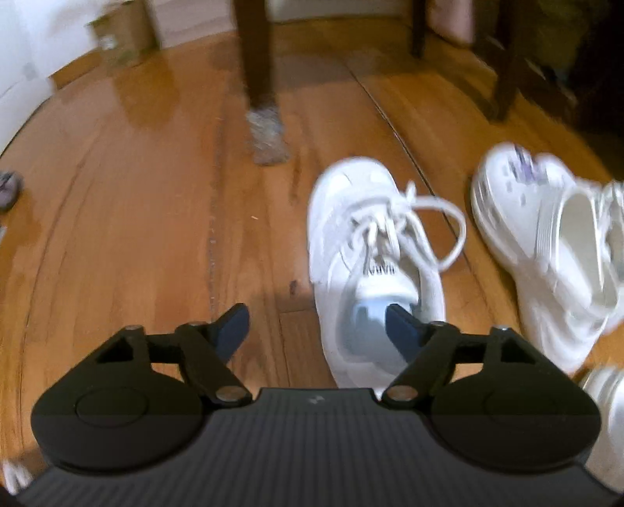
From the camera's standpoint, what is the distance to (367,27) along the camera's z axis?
72.1 centimetres

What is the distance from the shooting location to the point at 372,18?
79.3 cm

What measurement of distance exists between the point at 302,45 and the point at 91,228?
66.3 centimetres

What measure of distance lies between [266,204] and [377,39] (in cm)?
64.8

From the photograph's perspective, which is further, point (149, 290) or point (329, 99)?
point (329, 99)

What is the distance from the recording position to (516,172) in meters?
0.234

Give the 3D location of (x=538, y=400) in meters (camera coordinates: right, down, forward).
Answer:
(0.055, 0.037, 0.048)

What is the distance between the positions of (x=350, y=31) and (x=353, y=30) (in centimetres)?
2.5

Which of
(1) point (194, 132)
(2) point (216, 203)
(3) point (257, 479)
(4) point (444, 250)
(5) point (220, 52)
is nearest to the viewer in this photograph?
(3) point (257, 479)

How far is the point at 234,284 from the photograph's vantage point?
0.280 metres

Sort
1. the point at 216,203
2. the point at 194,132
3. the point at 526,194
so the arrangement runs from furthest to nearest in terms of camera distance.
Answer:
the point at 194,132 → the point at 216,203 → the point at 526,194

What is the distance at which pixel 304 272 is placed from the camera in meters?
0.280

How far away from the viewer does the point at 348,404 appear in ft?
0.196

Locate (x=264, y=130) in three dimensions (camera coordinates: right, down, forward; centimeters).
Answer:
(-6.4, -15.2, 34.6)

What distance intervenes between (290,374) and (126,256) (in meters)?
0.256

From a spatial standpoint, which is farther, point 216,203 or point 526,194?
point 216,203

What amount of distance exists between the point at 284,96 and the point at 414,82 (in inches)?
10.05

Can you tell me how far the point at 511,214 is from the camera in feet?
0.746

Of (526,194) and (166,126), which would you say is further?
(166,126)

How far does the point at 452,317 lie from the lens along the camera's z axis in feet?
0.785

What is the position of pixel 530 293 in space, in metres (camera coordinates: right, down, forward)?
(0.195, 0.040, 0.207)

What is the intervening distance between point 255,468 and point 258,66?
0.342 metres

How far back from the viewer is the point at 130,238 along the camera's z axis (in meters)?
0.332
